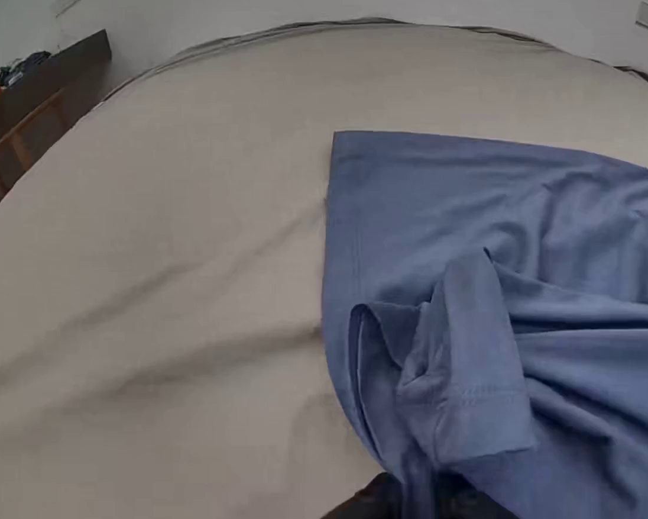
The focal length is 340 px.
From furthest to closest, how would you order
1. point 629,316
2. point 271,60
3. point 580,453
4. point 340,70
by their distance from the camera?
1. point 271,60
2. point 340,70
3. point 629,316
4. point 580,453

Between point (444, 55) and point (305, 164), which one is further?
point (444, 55)

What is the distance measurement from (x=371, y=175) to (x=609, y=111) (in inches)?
18.71

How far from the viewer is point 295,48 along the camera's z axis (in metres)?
0.710

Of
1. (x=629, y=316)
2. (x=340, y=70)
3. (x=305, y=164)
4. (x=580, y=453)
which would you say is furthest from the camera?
(x=340, y=70)

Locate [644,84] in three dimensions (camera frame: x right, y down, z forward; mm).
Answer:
(913, -644, 645)

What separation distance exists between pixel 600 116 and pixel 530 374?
1.583ft

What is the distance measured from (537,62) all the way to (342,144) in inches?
25.62

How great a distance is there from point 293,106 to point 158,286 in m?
0.282

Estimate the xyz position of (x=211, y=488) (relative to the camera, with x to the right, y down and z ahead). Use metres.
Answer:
(-0.056, 0.094, 0.121)

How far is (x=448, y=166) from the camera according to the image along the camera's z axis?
0.254 metres

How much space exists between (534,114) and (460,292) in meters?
0.346

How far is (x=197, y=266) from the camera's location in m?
0.216

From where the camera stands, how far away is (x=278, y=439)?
13.2 cm

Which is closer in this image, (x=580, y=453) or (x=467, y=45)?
(x=580, y=453)

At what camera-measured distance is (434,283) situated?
0.168 metres

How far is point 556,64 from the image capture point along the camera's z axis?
24.17 inches

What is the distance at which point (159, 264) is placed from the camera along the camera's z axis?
0.227 meters

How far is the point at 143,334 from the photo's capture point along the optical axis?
0.608ft

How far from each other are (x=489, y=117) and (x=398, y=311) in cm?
29.9

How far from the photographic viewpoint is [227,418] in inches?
5.61

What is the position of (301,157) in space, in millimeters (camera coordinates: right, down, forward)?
(-22, -89, 294)
